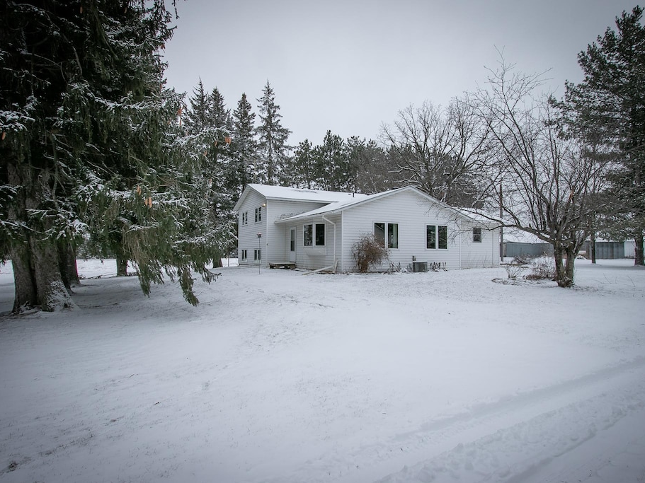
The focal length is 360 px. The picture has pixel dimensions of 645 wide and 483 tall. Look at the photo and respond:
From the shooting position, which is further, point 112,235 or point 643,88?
point 643,88

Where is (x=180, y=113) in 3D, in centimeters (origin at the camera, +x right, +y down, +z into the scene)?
(-297, -270, 750)

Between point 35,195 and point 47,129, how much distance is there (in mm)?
1374

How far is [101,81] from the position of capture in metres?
7.53

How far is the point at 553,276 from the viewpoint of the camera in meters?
12.8

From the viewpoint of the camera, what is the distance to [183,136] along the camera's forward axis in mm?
8352

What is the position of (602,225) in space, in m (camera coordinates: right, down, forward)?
(8.51, -0.47, 10.69)

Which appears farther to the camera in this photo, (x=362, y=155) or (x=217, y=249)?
(x=362, y=155)

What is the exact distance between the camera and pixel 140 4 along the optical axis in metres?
8.09

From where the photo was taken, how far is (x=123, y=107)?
6783mm

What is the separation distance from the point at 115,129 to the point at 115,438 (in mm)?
6148

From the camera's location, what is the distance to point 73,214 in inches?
276

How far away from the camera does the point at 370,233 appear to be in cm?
1738

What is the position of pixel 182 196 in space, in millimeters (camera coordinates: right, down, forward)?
(-2993, -955, 7631)

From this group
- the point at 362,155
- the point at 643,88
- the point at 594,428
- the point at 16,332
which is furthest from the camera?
the point at 362,155

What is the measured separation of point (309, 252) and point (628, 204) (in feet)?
43.7

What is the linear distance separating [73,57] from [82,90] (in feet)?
4.58

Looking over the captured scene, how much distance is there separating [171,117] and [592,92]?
84.0 feet

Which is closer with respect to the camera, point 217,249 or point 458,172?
point 217,249

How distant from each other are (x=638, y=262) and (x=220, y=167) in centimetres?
2727

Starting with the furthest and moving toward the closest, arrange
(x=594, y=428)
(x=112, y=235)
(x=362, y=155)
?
(x=362, y=155) > (x=112, y=235) > (x=594, y=428)

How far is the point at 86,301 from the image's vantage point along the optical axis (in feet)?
32.8

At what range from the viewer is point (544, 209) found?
11.8 m
